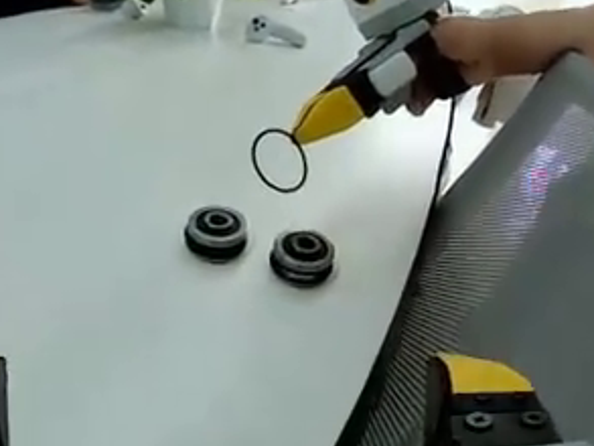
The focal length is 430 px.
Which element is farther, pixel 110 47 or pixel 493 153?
pixel 110 47

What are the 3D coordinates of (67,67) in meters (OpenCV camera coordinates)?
(-0.362, -0.243, 0.580)

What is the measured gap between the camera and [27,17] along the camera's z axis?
923 millimetres

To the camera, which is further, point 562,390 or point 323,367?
point 323,367

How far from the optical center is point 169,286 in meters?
0.260

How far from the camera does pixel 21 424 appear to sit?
161 mm

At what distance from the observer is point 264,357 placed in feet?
0.758

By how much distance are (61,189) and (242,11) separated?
1.018 meters

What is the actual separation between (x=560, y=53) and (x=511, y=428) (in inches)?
13.21

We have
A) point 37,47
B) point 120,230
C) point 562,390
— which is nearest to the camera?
point 562,390

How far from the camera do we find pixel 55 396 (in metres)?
0.180

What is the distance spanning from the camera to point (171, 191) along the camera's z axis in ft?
1.137

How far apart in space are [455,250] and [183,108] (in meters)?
0.352

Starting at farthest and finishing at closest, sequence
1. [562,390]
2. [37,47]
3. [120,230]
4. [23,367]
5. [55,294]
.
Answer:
[37,47], [120,230], [55,294], [23,367], [562,390]

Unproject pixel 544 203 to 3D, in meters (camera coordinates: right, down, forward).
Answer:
(0.166, -0.007, 0.252)

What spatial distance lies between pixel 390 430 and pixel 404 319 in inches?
3.79

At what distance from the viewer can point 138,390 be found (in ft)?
0.649

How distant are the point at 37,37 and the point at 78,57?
231mm

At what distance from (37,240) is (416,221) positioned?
0.304m

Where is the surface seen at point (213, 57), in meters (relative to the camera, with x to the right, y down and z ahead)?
(-0.141, -0.287, 0.696)

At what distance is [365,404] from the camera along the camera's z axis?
0.228 meters

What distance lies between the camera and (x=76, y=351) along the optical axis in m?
0.205

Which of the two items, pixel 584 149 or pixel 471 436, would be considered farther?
pixel 584 149
